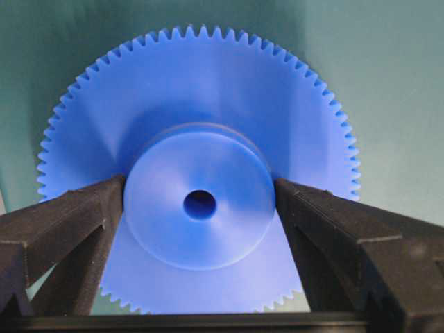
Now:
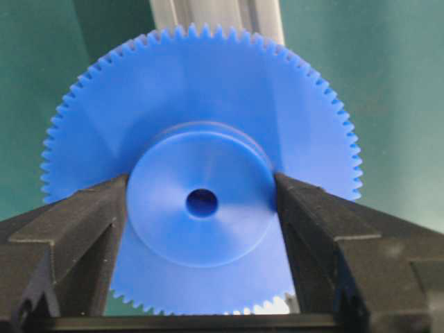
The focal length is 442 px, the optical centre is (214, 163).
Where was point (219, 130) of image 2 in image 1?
moved
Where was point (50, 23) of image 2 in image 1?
out of view
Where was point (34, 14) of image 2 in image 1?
out of view
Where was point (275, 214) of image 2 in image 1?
moved
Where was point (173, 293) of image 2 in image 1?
out of view
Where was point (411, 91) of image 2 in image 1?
out of view
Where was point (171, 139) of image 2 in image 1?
moved
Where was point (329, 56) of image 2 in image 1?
out of view
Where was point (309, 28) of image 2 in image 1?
out of view
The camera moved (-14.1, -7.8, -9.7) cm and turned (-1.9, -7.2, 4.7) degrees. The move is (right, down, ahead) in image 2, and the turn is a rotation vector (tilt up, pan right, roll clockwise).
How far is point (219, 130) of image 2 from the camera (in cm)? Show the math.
In image 1: it moved, so can't triangulate
Depth by eye ~ 15.4 cm
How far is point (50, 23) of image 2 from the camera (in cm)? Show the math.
In image 1: out of view, so can't triangulate
Depth by eye ~ 23.4 cm
